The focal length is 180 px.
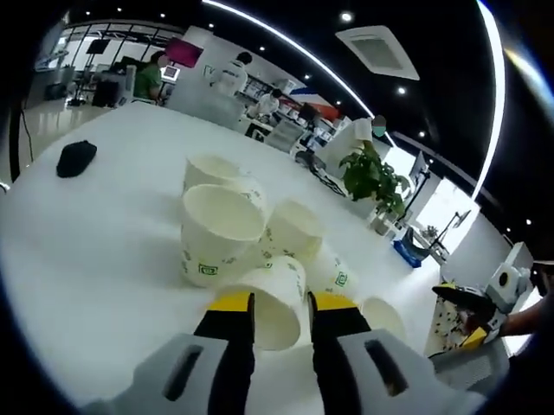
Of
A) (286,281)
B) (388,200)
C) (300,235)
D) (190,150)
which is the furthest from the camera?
(388,200)

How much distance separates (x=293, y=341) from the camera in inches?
4.42

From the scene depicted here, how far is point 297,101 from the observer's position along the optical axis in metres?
4.868

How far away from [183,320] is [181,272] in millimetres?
55

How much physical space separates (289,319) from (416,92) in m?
3.933

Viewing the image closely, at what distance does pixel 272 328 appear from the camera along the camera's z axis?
0.390 ft

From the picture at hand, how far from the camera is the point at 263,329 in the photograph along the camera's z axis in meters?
0.122

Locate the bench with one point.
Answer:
(95, 233)

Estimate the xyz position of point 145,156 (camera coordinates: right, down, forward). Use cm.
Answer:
(-28.0, -10.4, 29.5)

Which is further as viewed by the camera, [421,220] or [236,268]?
[421,220]

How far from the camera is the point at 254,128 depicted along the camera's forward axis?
2.684 m

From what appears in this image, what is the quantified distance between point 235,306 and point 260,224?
0.278 feet

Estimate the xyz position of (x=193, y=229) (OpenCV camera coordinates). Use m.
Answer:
(-0.062, 0.016, 0.120)

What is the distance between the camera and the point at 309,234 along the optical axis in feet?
0.627

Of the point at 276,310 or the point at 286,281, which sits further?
the point at 286,281

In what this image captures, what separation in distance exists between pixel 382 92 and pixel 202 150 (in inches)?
171.33

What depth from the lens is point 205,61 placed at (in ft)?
10.158

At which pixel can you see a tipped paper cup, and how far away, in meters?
(270, 303), 0.115 meters

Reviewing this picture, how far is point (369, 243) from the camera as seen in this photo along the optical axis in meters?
0.555
